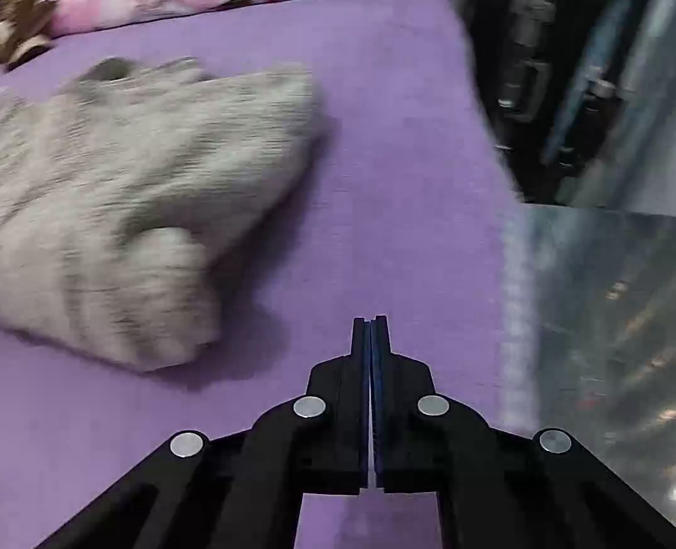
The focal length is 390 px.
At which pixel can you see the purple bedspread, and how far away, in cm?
[392, 168], 29.6 cm

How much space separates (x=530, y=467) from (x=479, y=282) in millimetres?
163

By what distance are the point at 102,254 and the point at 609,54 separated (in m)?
0.57

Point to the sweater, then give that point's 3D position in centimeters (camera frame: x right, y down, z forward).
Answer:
[114,206], at (-13.1, -3.6, 20.0)

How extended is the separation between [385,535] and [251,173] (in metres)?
0.22

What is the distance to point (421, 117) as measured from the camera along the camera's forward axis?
33.7cm

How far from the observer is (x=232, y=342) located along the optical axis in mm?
234

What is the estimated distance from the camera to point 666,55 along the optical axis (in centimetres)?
42.9

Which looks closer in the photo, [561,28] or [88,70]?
[88,70]

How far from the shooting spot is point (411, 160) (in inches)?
11.75

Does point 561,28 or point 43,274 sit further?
point 561,28

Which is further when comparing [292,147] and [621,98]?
[621,98]

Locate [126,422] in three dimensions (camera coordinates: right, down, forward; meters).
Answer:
(-0.129, 0.092, 0.203)

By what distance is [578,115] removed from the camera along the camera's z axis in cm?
44.1

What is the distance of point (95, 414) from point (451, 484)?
23.2cm

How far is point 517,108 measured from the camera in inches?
28.88

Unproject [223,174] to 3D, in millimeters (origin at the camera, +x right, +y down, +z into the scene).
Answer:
(-73, -61, 234)

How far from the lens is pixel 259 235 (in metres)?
0.28

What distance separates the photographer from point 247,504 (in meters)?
0.06
